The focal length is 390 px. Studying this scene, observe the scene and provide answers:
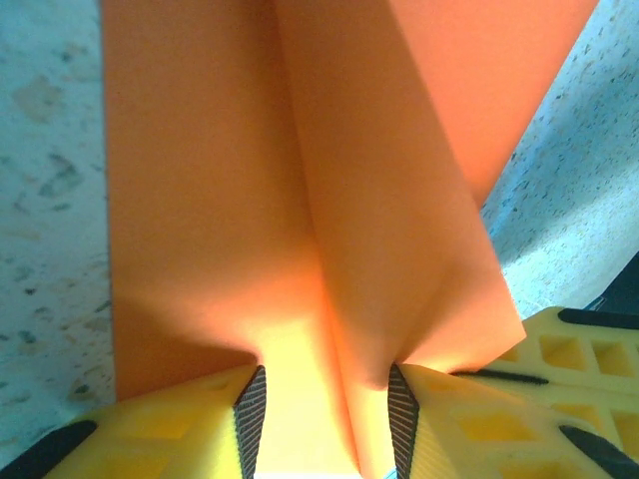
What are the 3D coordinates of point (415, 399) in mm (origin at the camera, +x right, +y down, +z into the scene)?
(17, 29, 70)

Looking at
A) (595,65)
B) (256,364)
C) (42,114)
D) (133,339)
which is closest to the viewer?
(42,114)

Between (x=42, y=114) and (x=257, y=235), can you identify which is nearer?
(x=42, y=114)

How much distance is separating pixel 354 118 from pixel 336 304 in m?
0.043

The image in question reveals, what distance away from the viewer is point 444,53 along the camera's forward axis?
0.220 ft

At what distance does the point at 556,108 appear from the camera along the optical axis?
0.356 feet

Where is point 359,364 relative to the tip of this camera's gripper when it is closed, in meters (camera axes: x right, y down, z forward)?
(0.009, -0.002, 0.006)

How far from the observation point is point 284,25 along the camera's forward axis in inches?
1.90

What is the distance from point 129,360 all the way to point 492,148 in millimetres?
93

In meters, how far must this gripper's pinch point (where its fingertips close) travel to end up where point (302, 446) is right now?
0.053

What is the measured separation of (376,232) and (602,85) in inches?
3.97

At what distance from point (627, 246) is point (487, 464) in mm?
457

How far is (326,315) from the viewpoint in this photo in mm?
92

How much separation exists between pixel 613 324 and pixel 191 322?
0.113 meters

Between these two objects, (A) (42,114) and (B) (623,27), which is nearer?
(A) (42,114)

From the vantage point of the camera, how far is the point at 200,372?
7.8 cm

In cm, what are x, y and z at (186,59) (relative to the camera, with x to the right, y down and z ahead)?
(-1.5, -2.0, 4.3)

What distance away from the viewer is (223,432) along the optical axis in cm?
6.2

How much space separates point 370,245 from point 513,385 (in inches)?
2.24

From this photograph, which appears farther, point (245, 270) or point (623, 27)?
point (623, 27)

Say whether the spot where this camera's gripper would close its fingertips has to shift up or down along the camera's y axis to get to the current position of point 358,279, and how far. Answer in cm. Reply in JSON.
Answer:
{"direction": "up", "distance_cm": 2.6}

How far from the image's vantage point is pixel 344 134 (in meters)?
0.061

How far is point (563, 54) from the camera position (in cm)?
9.3

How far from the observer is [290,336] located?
8.8 cm

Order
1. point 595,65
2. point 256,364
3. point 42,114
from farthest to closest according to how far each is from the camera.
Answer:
point 595,65, point 256,364, point 42,114

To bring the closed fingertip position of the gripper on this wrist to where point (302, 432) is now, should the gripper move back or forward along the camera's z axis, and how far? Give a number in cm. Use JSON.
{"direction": "forward", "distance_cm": 3.0}

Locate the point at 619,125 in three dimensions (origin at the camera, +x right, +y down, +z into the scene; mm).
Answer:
(119, -45, 152)
